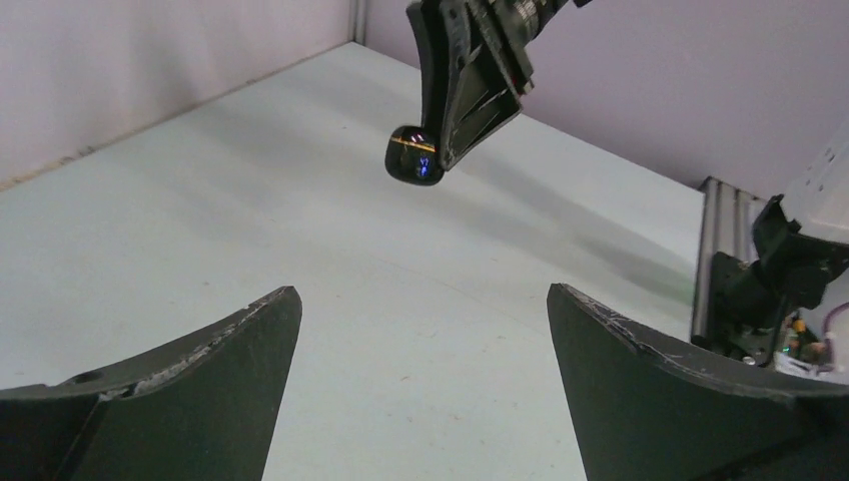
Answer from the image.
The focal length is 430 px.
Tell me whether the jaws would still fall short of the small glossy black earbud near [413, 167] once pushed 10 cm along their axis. yes
